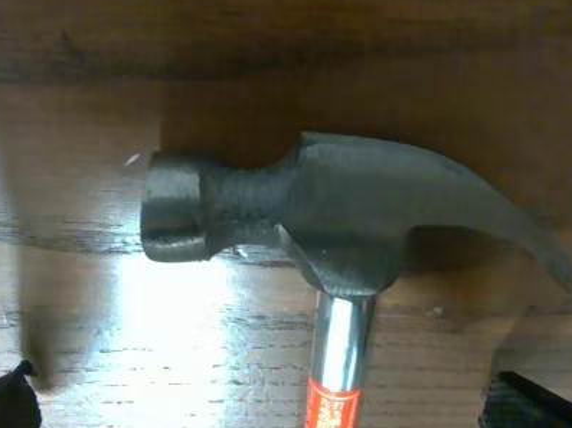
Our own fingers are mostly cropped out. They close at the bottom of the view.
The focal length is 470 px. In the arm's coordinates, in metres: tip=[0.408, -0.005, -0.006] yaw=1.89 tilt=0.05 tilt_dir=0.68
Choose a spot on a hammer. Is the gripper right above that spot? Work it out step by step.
Hammer: at (333, 205)
Where the gripper would land: (255, 387)
Error right in the picture ≈ 0.011 m
Error up in the picture ≈ 0.047 m
Picture right, in the arm's axes = (cos(yaw), sin(yaw)) = (cos(1.89), sin(1.89)) = (-0.314, 0.949)
Picture up, in the arm's axes = (-sin(yaw), cos(yaw)) = (-0.949, -0.314)
Move = error right × picture right + error up × picture up = 0.011 × (-0.314, 0.949) + 0.047 × (-0.949, -0.314) = (-0.048, -0.004) m
New position = tip + move = (0.408, -0.005) + (-0.048, -0.004) = (0.360, -0.009) m
Length of the move = √((-0.048)² + (-0.004)²) = 0.048 m
Lined up (within 0.02 m)? 0.048 ≥ 0.02, so no
